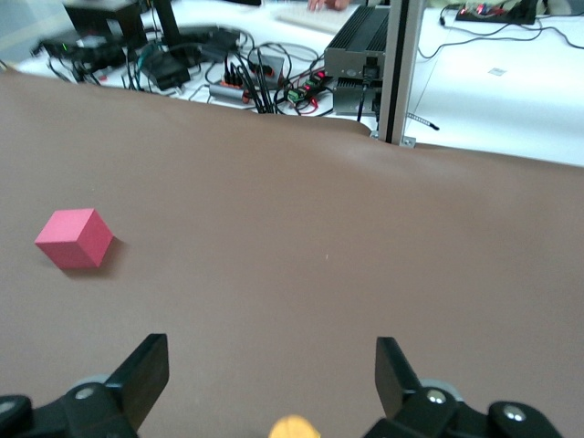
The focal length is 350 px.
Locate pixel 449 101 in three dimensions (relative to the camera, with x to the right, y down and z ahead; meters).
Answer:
(0.315, -0.247, 0.716)

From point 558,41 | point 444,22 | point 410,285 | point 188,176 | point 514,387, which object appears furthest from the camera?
point 444,22

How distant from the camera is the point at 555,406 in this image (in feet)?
1.076

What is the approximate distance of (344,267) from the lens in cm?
45.4

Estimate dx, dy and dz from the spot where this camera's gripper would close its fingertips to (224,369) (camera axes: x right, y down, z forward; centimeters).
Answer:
(-6.6, 9.5, 21.6)

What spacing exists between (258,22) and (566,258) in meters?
1.077

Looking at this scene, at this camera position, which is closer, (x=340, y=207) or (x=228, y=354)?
(x=228, y=354)

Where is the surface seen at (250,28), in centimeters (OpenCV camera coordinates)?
(-13.8, -60.6, 109.6)

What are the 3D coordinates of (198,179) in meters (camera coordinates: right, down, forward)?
(-0.164, -0.075, 0.604)

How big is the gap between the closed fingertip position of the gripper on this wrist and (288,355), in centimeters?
23.4

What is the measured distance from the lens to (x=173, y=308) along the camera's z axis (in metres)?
0.436

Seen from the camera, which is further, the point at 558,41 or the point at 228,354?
the point at 558,41

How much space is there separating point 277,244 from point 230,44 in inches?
27.67

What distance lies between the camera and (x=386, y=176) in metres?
0.561

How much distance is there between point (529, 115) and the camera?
658 millimetres

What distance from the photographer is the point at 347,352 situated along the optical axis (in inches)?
14.96

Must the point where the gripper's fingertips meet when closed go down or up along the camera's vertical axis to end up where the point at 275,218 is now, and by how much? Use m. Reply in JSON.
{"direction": "up", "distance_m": 0.069}

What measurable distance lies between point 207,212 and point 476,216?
39.3cm

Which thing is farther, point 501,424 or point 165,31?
point 165,31

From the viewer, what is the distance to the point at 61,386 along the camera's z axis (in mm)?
383

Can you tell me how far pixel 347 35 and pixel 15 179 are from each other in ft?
2.256

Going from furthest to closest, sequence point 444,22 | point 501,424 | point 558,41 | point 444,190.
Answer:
point 444,22, point 558,41, point 444,190, point 501,424

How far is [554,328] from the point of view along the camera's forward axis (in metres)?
0.377

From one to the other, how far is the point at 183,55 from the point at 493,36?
811 millimetres

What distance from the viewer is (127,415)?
0.376ft

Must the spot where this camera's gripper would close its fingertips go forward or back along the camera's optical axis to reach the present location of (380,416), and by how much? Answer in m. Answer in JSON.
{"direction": "forward", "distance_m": 0.171}

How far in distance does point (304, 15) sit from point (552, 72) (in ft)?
2.299
